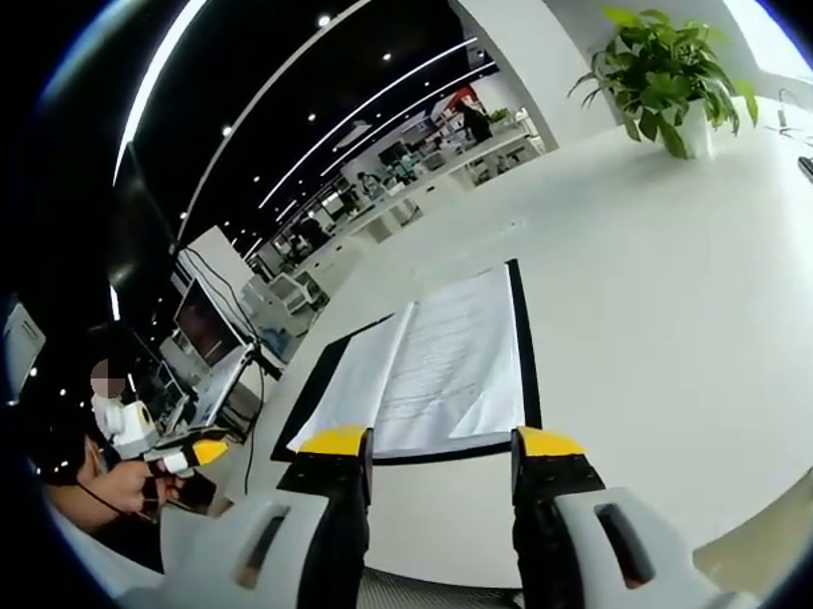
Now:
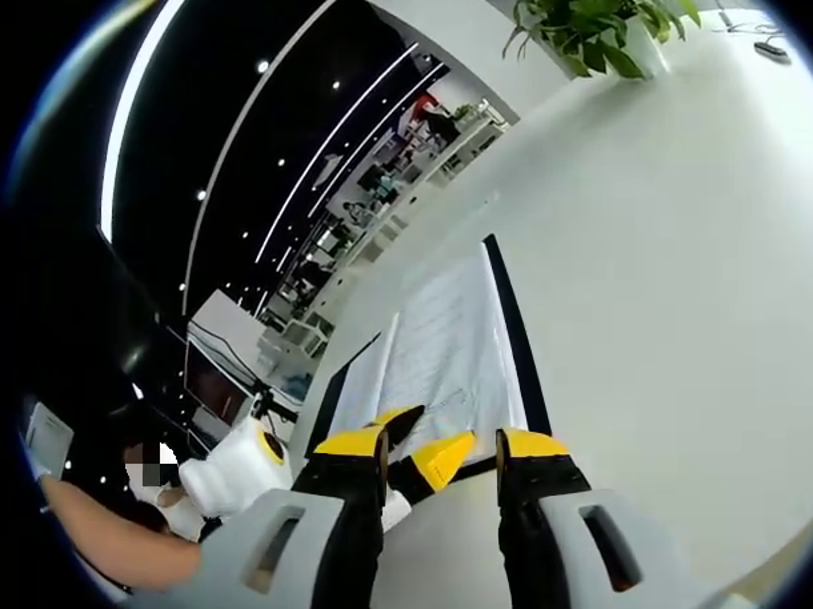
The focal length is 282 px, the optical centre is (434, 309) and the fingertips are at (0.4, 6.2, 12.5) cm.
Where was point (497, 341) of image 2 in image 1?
[510, 354]
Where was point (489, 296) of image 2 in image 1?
[507, 314]
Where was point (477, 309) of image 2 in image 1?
[495, 323]
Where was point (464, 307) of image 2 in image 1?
[482, 317]
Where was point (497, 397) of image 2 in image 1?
[503, 398]
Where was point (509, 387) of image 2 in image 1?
[515, 392]
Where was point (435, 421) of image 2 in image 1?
[444, 406]
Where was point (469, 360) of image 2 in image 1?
[483, 363]
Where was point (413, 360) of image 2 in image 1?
[427, 351]
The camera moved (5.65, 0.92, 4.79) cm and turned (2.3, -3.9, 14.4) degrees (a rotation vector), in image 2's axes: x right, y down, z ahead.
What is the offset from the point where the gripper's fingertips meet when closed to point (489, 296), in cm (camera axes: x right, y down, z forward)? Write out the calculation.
Match in image 1: (507, 314)
Lens distortion: small
Corrected for the turn = (507, 314) rotated by (-2.3, 3.9, -14.4) degrees = (528, 304)
Shift in x = 528 − 489 = 39 px
Pixels from centre = 528 − 434 = 94 px
Depth = (focal length × move right − pixels from centre × move ahead) ÷ shift = (282 × 5.65 − 94 × 4.79) ÷ 39 = (1593.3 − 450.26) ÷ 39 = 1143.04 ÷ 39 = 29.3 cm
Right of the camera = (x − centre x) × depth ÷ focal length = (489 − 434) × 29.3 ÷ 282 = 5.7 cm
Down from the camera = (y − centre y) × depth ÷ focal length = (296 − 309) × 29.3 ÷ 282 = -1.4 cm
Offset = (right, down, depth) − fingertips = (5.7, -1.4, 29.3) − (0.4, 6.2, 12.5) = (5.3, -7.6, 16.8) cm
Between the fingers? no
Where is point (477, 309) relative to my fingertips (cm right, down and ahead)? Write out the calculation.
Match in image 1: (495, 323)
Lens distortion: small
Corrected for the turn = (495, 323) rotated by (-2.3, 3.9, -14.4) degrees = (518, 316)
Shift in x = 518 − 477 = 41 px
Pixels from centre = 518 − 434 = 84 px
Depth = (focal length × move right − pixels from centre × move ahead) ÷ shift = (282 × 5.65 − 84 × 4.79) ÷ 41 = (1593.3 − 402.36) ÷ 41 = 1190.94 ÷ 41 = 29.0 cm
Right of the camera = (x − centre x) × depth ÷ focal length = (477 − 434) × 29.0 ÷ 282 = 4.4 cm
Down from the camera = (y − centre y) × depth ÷ focal length = (309 − 309) × 29.0 ÷ 282 = 0.0 cm
Offset = (right, down, depth) − fingertips = (4.4, 0.0, 29.0) − (0.4, 6.2, 12.5) = (4.0, -6.2, 16.5) cm
Between the fingers? no
